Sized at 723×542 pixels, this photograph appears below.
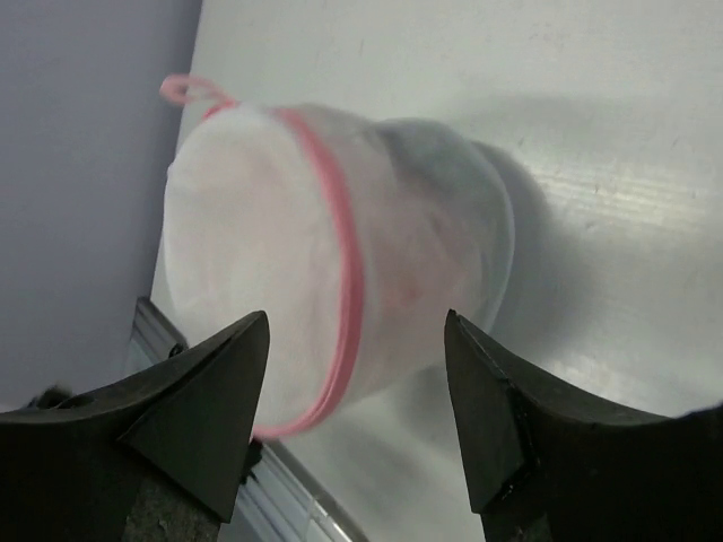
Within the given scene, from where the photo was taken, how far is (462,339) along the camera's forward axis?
0.121 meters

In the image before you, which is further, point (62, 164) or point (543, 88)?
point (62, 164)

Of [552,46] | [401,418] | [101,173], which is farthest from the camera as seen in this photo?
[101,173]

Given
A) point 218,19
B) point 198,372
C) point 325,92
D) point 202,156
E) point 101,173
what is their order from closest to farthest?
1. point 198,372
2. point 202,156
3. point 325,92
4. point 218,19
5. point 101,173

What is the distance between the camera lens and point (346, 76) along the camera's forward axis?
1.312 feet

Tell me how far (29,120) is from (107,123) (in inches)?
3.55

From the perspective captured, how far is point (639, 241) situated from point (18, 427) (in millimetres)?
258

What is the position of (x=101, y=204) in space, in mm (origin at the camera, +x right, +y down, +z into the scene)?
(-402, -95, 656)

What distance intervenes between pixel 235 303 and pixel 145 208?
55.7 centimetres

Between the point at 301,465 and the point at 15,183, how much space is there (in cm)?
53.0

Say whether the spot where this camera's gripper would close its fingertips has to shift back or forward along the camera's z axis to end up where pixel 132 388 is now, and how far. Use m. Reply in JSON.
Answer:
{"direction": "back", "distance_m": 0.065}

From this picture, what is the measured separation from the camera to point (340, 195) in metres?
0.180

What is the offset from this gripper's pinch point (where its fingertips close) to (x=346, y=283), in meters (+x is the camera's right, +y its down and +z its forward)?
(-0.005, -0.012, 0.030)

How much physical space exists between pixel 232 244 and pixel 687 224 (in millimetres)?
230

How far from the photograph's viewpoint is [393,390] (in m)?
0.343

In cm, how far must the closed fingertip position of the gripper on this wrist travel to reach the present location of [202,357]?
5.8

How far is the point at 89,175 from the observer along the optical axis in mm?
635

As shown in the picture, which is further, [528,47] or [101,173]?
[101,173]

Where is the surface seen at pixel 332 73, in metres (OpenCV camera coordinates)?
(-0.036, -0.182, 0.413)

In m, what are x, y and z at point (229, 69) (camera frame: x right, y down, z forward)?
(-0.178, -0.252, 0.558)

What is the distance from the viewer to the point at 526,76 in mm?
279

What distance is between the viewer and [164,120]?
679 mm

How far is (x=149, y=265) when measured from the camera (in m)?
0.732

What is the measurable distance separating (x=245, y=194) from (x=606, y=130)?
19.8 cm

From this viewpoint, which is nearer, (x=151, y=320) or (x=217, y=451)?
(x=217, y=451)

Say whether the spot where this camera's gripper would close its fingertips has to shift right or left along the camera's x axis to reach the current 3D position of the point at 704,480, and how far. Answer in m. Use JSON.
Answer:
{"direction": "right", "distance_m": 0.034}

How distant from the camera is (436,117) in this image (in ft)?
1.071
